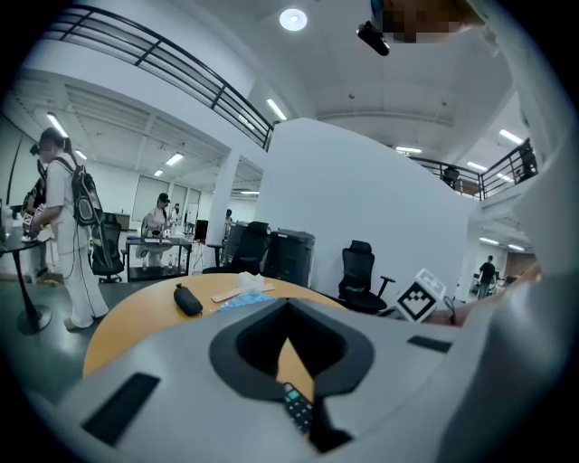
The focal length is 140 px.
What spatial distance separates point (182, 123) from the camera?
1371 millimetres

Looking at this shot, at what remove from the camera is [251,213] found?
17.791 ft

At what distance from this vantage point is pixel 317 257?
2213 mm

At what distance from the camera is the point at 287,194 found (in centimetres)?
260.0

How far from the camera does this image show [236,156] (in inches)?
90.33

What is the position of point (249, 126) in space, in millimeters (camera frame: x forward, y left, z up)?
(2647, 879, 2426)

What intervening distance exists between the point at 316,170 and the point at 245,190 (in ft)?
11.787

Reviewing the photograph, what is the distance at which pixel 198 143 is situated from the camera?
2339 millimetres

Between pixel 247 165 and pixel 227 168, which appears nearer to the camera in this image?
pixel 227 168

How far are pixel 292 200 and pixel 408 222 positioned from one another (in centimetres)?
195.9

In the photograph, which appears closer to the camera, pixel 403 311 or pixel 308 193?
pixel 403 311

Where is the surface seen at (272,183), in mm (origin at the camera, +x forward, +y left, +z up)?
(2800, 308, 1013)

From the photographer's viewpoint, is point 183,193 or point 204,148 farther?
point 183,193

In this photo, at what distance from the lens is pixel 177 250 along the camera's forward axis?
6.818 ft

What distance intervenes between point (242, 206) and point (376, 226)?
518.5cm

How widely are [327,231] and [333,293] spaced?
102.4 centimetres

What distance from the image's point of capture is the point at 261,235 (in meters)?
1.755

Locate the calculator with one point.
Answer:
(298, 409)
